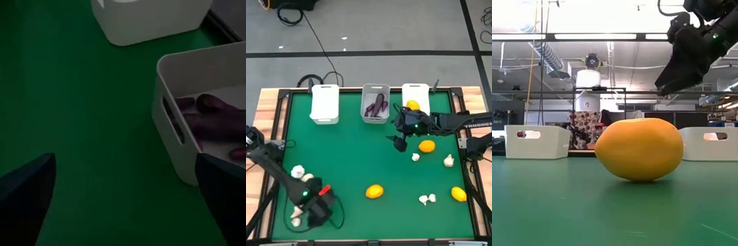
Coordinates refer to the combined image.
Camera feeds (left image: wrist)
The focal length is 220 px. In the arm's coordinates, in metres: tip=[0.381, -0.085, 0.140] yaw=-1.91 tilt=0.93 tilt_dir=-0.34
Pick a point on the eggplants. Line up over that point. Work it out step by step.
Eggplants: pixel (242, 123)
Going straight down, the gripper lands at: (118, 217)
Error right in the picture ≈ 0.145 m
Error up in the picture ≈ 0.096 m
Picture right, in the arm's axes = (cos(yaw), sin(yaw)) = (cos(-1.91), sin(-1.91)) = (-0.333, -0.943)
Picture up, in the arm's axes = (-sin(yaw), cos(yaw)) = (0.943, -0.333)
Move = error right * picture right + error up * picture up = 0.145 * (-0.333, -0.943) + 0.096 * (0.943, -0.333) = (0.042, -0.169) m
New position = tip + move = (0.381, -0.085) + (0.042, -0.169) = (0.423, -0.254) m
Length of the move = sqrt(0.042^2 + (-0.169)^2) = 0.174 m
Already lined up (within 0.02 m)? 0.174 >= 0.02, so no
